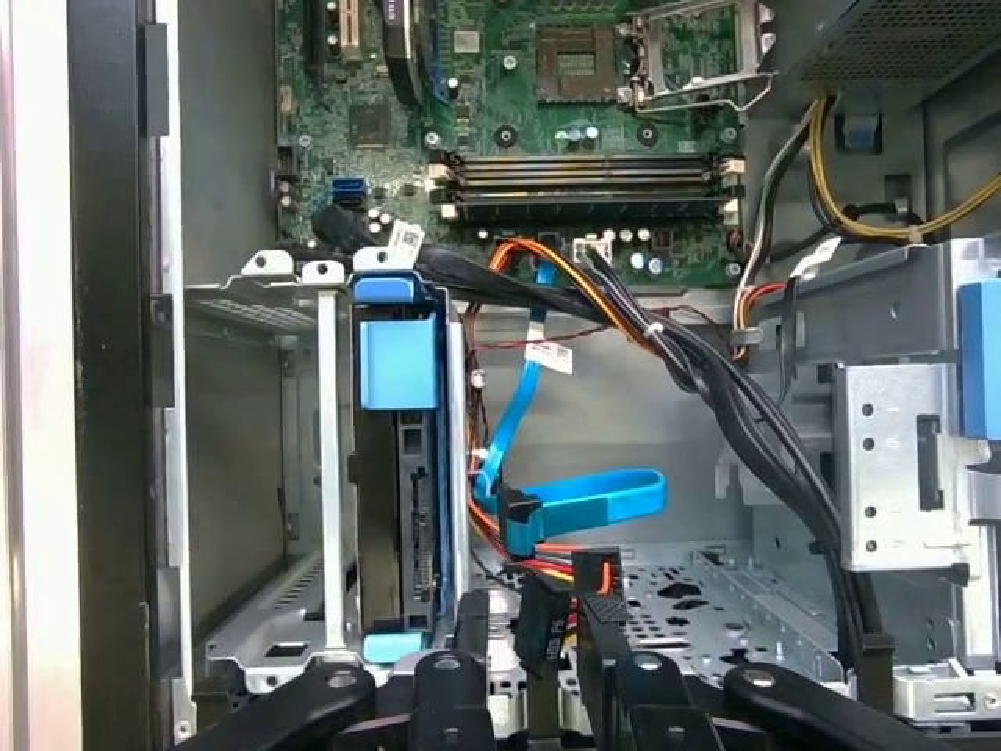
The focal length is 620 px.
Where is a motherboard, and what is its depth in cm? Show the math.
Position in the image: (480, 121)
Edge pixels: (279, 140), (740, 144)
Apparent size = √((740 - 279)² + (144 - 140)²) = 461 px
True size ≈ 24.3 cm
Depth = focal length × true size / apparent size = 620 × 24.3 / 461 = 32.7 cm
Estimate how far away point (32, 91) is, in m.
0.341
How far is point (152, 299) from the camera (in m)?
0.170
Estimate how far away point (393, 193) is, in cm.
32.4
